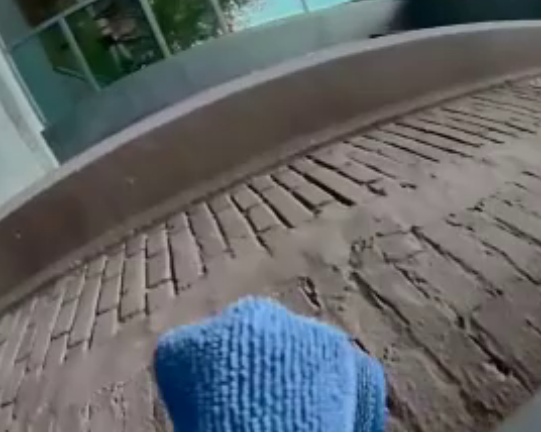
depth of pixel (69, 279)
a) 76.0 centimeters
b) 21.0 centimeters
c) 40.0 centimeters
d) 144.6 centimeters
a) 76.0 centimeters
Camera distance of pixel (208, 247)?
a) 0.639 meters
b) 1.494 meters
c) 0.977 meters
a) 0.639 meters
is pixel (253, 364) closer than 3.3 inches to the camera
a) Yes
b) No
a) Yes
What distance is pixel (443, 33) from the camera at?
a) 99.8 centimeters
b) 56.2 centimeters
a) 99.8 centimeters
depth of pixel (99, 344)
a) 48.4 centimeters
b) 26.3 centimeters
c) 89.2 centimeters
a) 48.4 centimeters
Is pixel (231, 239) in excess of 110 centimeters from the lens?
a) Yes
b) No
b) No
